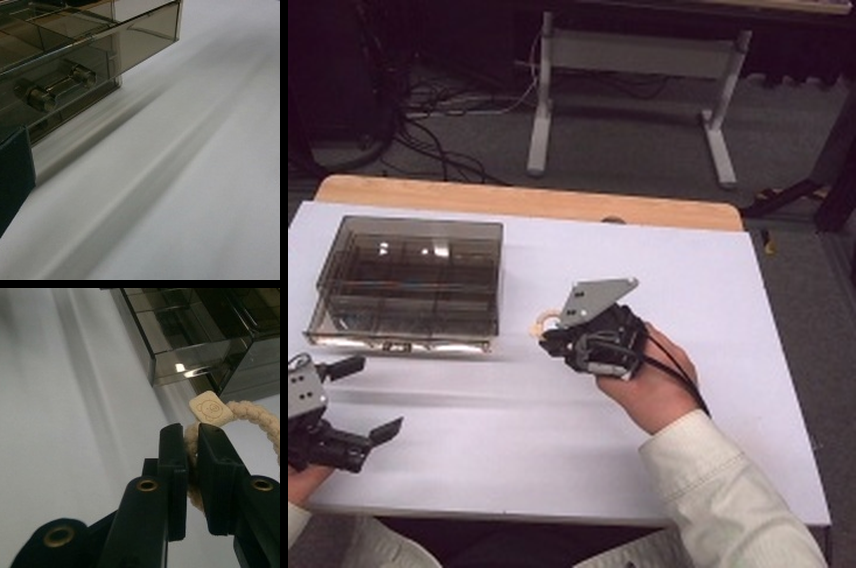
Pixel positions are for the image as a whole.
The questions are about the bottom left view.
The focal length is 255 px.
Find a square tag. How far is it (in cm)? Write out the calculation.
Position in the image: (210, 409)
Endpoints: (197, 397), (223, 424)
Span in pixels = √((223 − 197)² + (424 − 397)²) = 37 px
True span ≈ 1.4 cm
Depth = focal length × true span / span in pixels = 255 × 1.4 / 37 = 9.6 cm
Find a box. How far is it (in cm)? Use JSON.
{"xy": [225, 341], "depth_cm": 18.2}
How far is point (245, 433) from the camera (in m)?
0.265
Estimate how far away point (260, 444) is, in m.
0.262
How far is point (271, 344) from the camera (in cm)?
19.2
